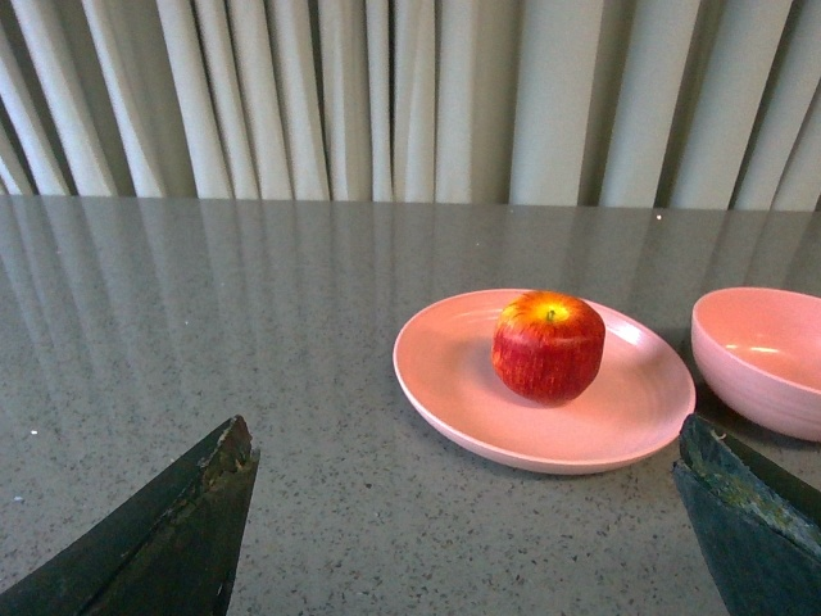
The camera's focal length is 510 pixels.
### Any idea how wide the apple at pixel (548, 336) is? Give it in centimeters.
Approximately 6.6 centimeters

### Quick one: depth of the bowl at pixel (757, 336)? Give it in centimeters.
Approximately 37.8 centimeters

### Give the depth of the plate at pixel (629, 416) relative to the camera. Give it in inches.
Approximately 13.0 inches

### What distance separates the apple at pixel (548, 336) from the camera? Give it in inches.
Approximately 11.9 inches

